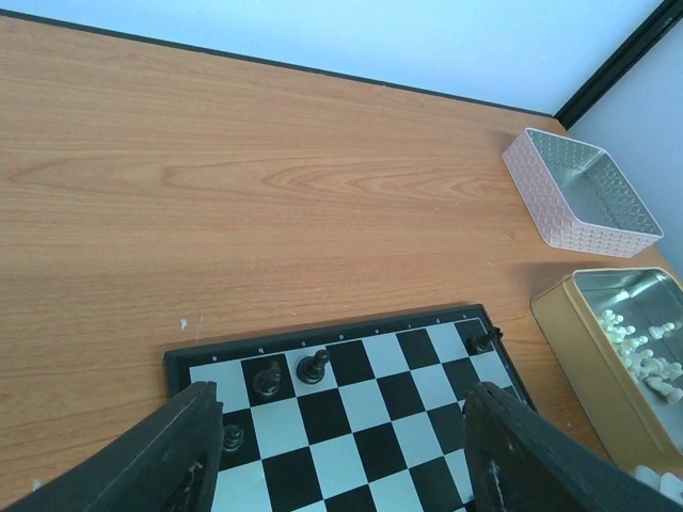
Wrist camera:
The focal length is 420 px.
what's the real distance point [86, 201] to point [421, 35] 49.8 cm
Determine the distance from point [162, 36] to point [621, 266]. 66.1 cm
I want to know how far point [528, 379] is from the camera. 38.6 cm
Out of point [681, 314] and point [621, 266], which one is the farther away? point [621, 266]
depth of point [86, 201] 32.1 cm
